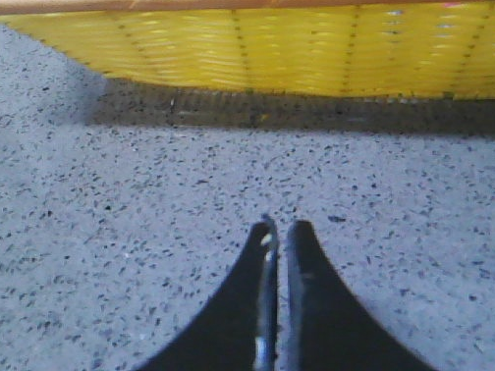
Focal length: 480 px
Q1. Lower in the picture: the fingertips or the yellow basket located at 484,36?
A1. The fingertips

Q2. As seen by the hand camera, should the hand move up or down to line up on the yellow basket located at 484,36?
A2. Up

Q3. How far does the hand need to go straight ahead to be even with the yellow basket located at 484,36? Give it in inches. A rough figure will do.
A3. 3 in

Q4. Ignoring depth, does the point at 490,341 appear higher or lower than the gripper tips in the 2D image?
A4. Lower

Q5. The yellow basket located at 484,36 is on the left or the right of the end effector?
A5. Right

